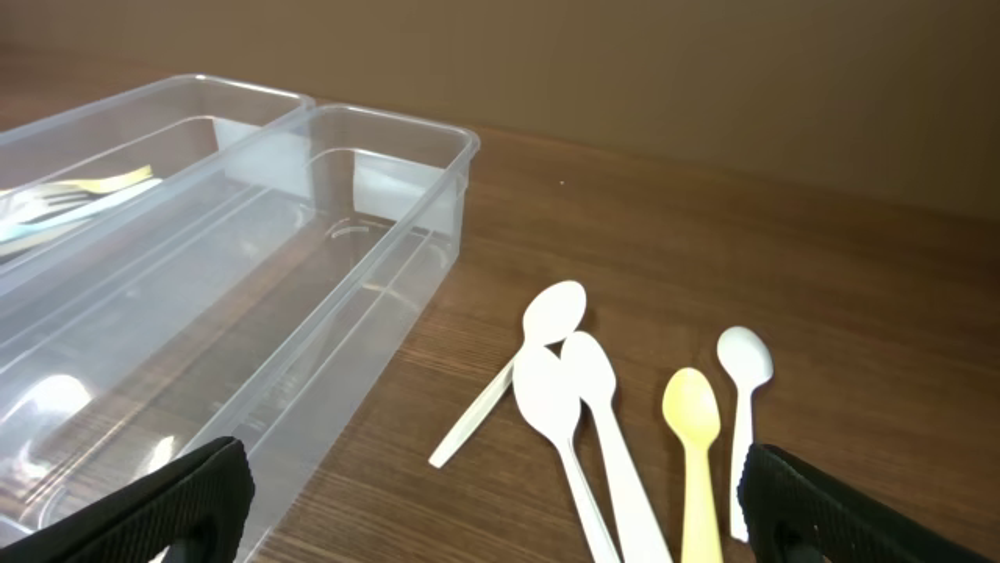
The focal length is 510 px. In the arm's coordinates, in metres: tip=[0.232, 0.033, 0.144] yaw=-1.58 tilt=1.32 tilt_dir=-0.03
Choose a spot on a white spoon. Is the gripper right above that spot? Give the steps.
White spoon: at (553, 315)
Spot straight below the gripper: below the image
Gap right in the image ≈ 0.051 m
Gap up in the image ≈ 0.203 m
Image right, in the arm's axes = (cos(yaw), sin(yaw)) = (cos(-1.58), sin(-1.58)) = (-0.009, -1.000)
Image up, in the arm's axes = (-sin(yaw), cos(yaw)) = (1.000, -0.009)
Move = gap right * image right + gap up * image up = 0.051 * (-0.009, -1.000) + 0.203 * (1.000, -0.009) = (0.203, -0.053) m
Goal = tip + move = (0.232, 0.033) + (0.203, -0.053) = (0.435, -0.020) m
Length of the move = sqrt(0.203^2 + (-0.053)^2) = 0.210 m
Lined up (within 0.02 m)? 0.210 >= 0.02, so no
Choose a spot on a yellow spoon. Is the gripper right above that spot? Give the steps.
Yellow spoon: at (689, 398)
Spot straight below the gripper: below the image
Gap right in the image ≈ 0.128 m
Gap up in the image ≈ 0.139 m
Image right, in the arm's axes = (cos(yaw), sin(yaw)) = (cos(-1.58), sin(-1.58)) = (-0.009, -1.000)
Image up, in the arm's axes = (-sin(yaw), cos(yaw)) = (1.000, -0.009)
Move = gap right * image right + gap up * image up = 0.128 * (-0.009, -1.000) + 0.139 * (1.000, -0.009) = (0.138, -0.129) m
Goal = tip + move = (0.232, 0.033) + (0.138, -0.129) = (0.370, -0.096) m
Length of the move = sqrt(0.138^2 + (-0.129)^2) = 0.189 m
Lined up (within 0.02 m)? 0.189 >= 0.02, so no
